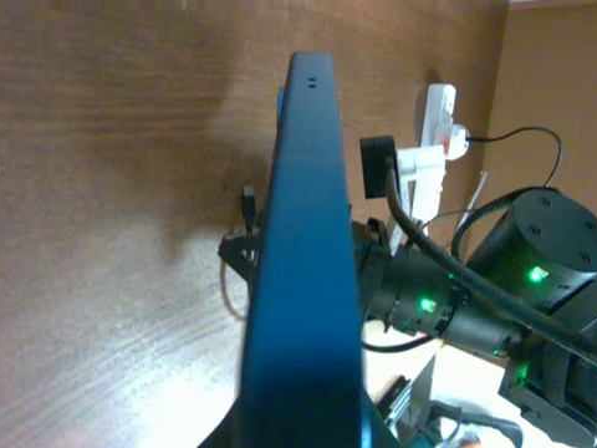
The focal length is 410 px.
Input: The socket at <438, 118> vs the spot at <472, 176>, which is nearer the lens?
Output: The socket at <438, 118>
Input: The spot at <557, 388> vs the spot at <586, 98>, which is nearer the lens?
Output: The spot at <557, 388>
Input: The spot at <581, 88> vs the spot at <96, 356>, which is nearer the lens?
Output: The spot at <96, 356>
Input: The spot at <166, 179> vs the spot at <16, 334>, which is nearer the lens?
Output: The spot at <16, 334>
